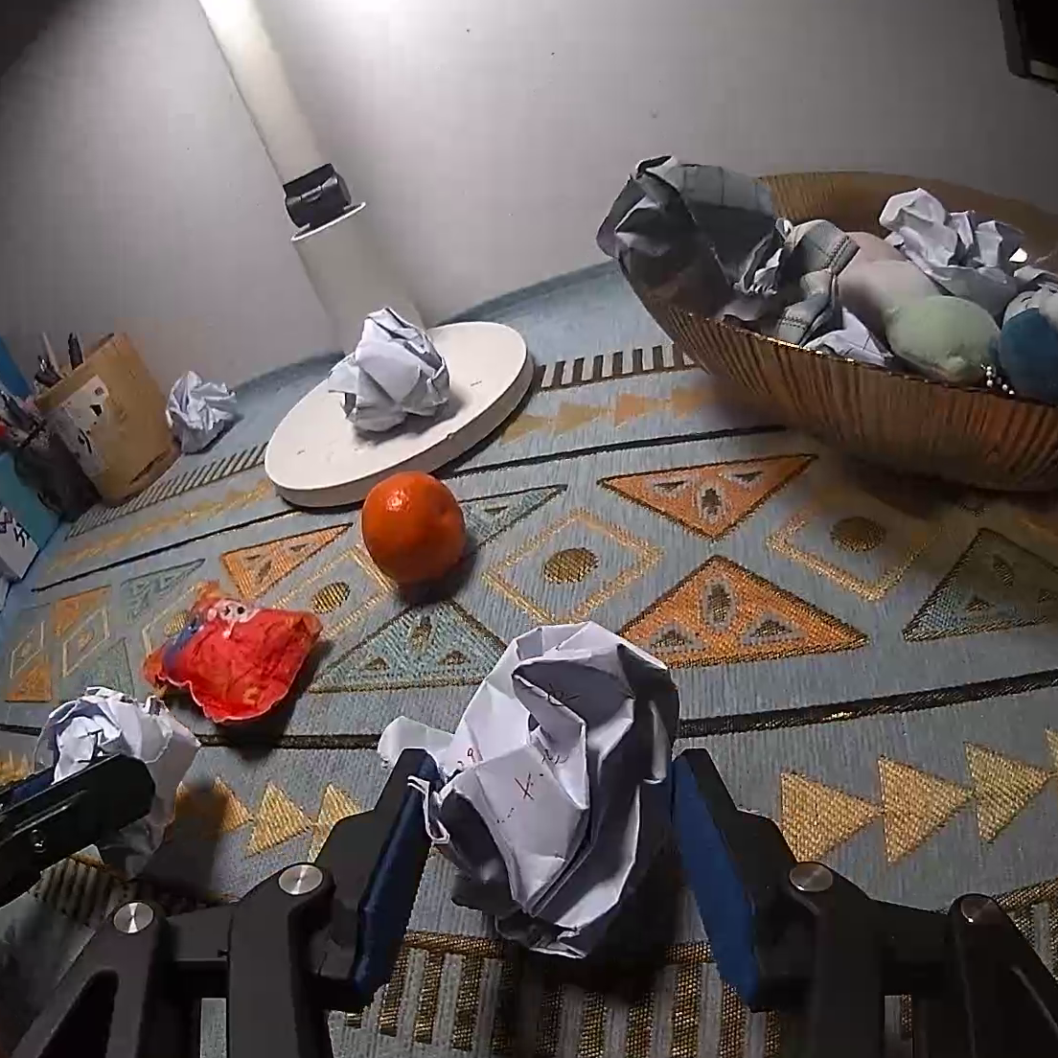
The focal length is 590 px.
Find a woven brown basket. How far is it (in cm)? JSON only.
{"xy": [977, 437], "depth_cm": 11.8}
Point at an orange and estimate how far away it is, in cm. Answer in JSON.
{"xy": [412, 519], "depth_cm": 19.5}
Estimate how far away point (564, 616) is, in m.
0.192
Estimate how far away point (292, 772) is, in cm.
18.1
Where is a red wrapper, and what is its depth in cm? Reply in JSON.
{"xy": [237, 658], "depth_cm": 19.3}
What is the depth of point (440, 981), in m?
0.128
